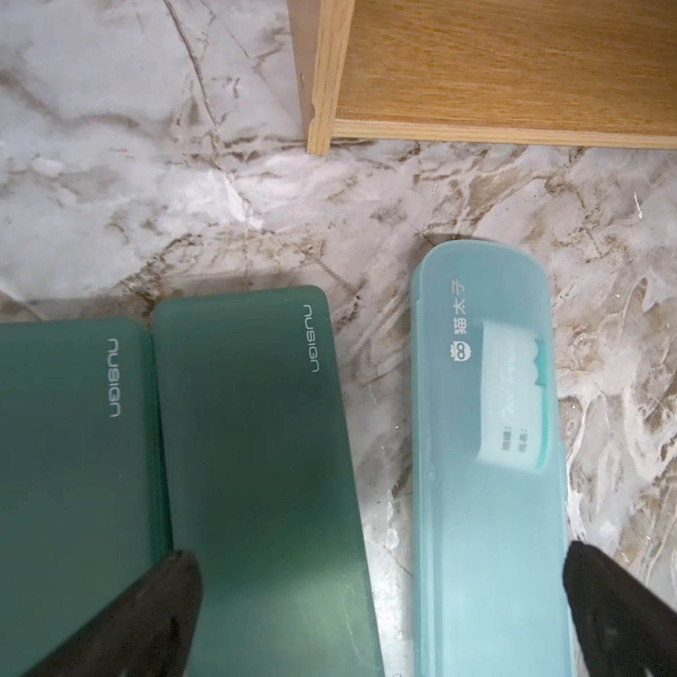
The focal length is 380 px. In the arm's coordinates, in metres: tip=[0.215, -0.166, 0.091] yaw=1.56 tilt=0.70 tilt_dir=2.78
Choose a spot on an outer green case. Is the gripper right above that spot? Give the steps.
Outer green case: at (251, 407)
Spot straight below the gripper: (342, 515)
Error right in the picture ≈ -0.035 m
Error up in the picture ≈ 0.040 m
Picture right, in the arm's axes = (cos(yaw), sin(yaw)) = (cos(1.56), sin(1.56)) = (0.011, 1.000)
Picture up, in the arm's axes = (-sin(yaw), cos(yaw)) = (-1.000, 0.011)
Move = error right * picture right + error up * picture up = -0.035 * (0.011, 1.000) + 0.040 * (-1.000, 0.011) = (-0.040, -0.035) m
Goal = tip + move = (0.215, -0.166) + (-0.040, -0.035) = (0.175, -0.201) m
Distance to move = sqrt((-0.040)^2 + (-0.035)^2) = 0.053 m
Lined up (within 0.02 m)? 0.053 >= 0.02, so no
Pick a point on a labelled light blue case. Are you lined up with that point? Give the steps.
Labelled light blue case: at (492, 610)
Spot straight below the gripper: (342, 515)
Error right in the picture ≈ 0.069 m
Error up in the picture ≈ -0.043 m
Picture right, in the arm's axes = (cos(yaw), sin(yaw)) = (cos(1.56), sin(1.56)) = (0.011, 1.000)
Picture up, in the arm's axes = (-sin(yaw), cos(yaw)) = (-1.000, 0.011)
Move = error right * picture right + error up * picture up = 0.069 * (0.011, 1.000) + (-0.043) * (-1.000, 0.011) = (0.044, 0.069) m
Goal = tip + move = (0.215, -0.166) + (0.044, 0.069) = (0.259, -0.097) m
Distance to move = sqrt(0.044^2 + 0.069^2) = 0.082 m
Lined up (within 0.02 m)? 0.082 >= 0.02, so no
